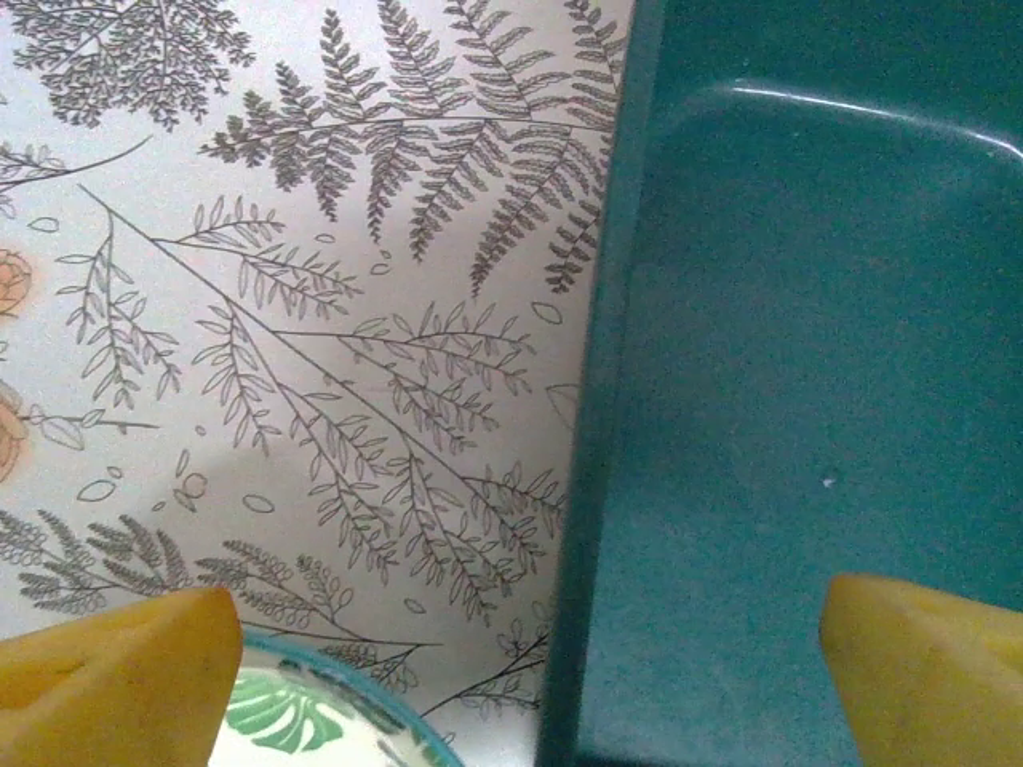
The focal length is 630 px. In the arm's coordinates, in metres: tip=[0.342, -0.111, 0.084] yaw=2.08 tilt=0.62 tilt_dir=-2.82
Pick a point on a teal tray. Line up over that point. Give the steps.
Teal tray: pixel (800, 400)
Going straight down, the gripper lands at: (492, 558)
Gap right in the image ≈ 0.086 m
Gap up in the image ≈ 0.040 m
Image right, in the arm's axes = (cos(yaw), sin(yaw)) = (cos(2.08), sin(2.08)) = (-0.487, 0.873)
Image up, in the arm's axes = (-sin(yaw), cos(yaw)) = (-0.873, -0.487)
Move = gap right * image right + gap up * image up = 0.086 * (-0.487, 0.873) + 0.040 * (-0.873, -0.487) = (-0.077, 0.056) m
New position = tip + move = (0.342, -0.111) + (-0.077, 0.056) = (0.265, -0.055) m
Length of the move = sqrt((-0.077)^2 + 0.056^2) = 0.095 m
Lined up to begin with (within 0.02 m)? 0.095 >= 0.02, so no
